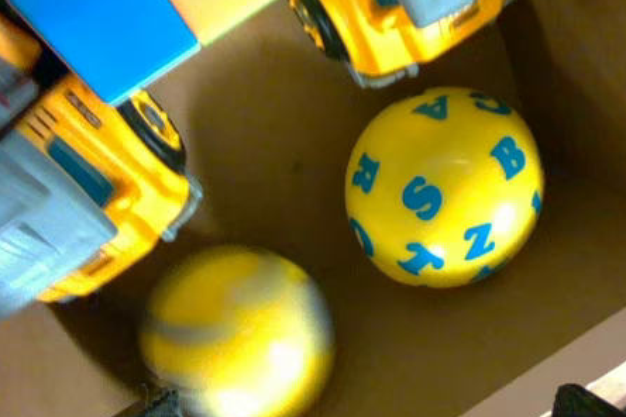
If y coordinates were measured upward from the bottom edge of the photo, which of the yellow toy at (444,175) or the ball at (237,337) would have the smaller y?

The ball.

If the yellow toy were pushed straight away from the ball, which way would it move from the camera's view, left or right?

Right.

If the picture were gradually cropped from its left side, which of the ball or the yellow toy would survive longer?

The yellow toy.

